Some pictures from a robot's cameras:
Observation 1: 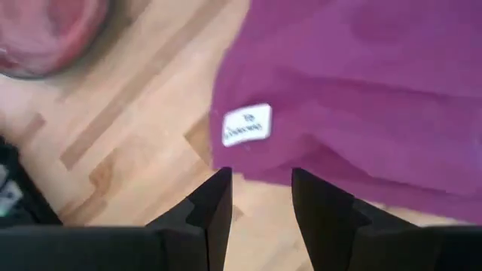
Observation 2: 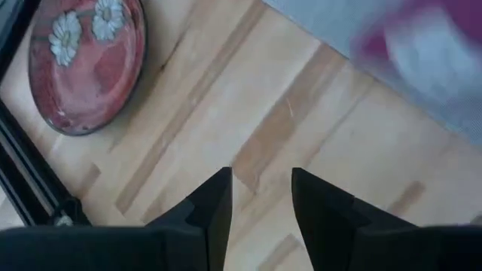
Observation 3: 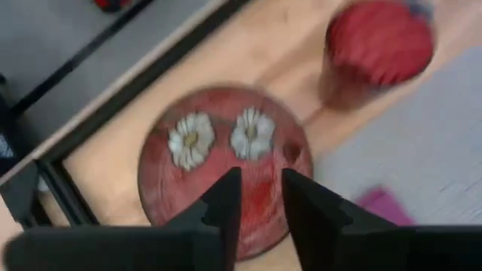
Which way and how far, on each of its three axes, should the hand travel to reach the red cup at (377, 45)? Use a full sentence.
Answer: Relative to the gripper's fingertips, the red cup at (377, 45) is positioned 105mm to the right, 59mm up and 126mm forward.
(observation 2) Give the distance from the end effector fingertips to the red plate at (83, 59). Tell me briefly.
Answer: The red plate at (83, 59) lies roughly 340mm from the fingertips.
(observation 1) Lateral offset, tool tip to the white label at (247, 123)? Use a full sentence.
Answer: For the fingers to line up with the white label at (247, 123), the hand should shift 6mm to the left.
